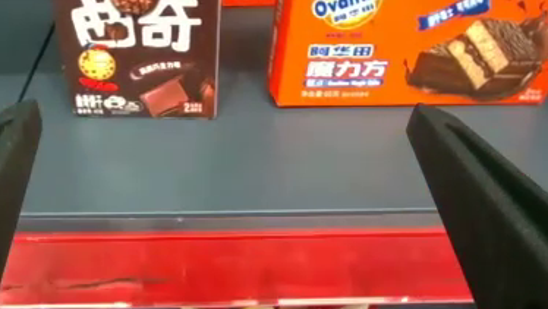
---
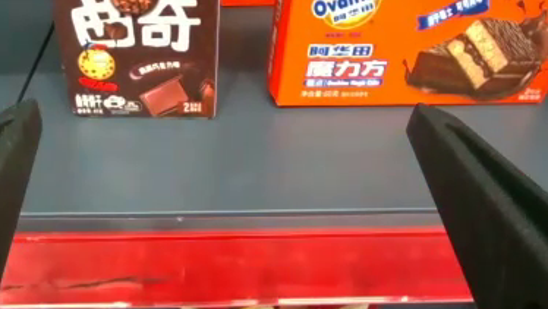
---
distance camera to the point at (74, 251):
22 cm
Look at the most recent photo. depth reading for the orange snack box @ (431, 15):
28 cm
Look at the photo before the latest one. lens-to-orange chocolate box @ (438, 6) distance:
27 cm
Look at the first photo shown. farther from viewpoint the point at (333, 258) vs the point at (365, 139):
the point at (365, 139)
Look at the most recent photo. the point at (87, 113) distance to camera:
28 cm
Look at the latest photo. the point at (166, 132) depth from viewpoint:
28 cm
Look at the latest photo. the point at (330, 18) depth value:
26 cm
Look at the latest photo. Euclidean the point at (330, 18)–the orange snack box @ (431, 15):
6 cm
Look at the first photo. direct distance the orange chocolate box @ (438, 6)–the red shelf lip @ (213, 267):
18 cm
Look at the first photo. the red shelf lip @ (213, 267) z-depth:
23 cm
